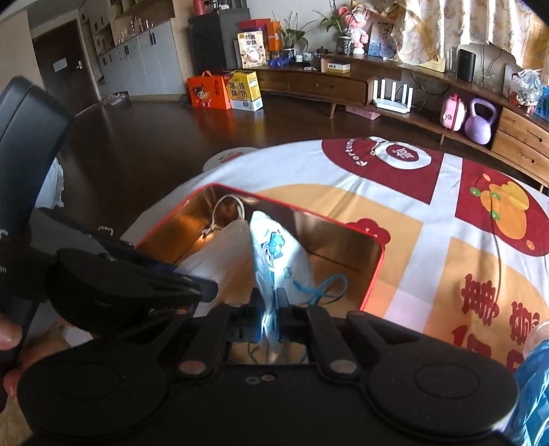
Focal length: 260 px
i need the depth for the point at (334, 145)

40.4 centimeters

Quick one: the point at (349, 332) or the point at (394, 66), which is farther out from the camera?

the point at (394, 66)

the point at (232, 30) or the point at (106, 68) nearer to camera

the point at (232, 30)

